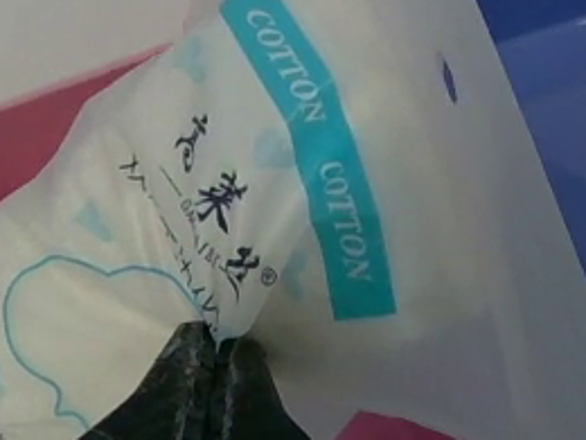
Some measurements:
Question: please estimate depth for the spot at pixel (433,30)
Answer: The estimated depth of the spot at pixel (433,30) from the camera is 14.8 cm.

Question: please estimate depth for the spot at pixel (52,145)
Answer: The estimated depth of the spot at pixel (52,145) from the camera is 29.7 cm.

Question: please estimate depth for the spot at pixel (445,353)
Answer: The estimated depth of the spot at pixel (445,353) from the camera is 15.0 cm.

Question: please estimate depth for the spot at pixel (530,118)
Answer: The estimated depth of the spot at pixel (530,118) from the camera is 32.9 cm.

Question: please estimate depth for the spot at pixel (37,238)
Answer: The estimated depth of the spot at pixel (37,238) from the camera is 16.2 cm.

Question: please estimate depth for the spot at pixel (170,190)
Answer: The estimated depth of the spot at pixel (170,190) from the camera is 15.1 cm.

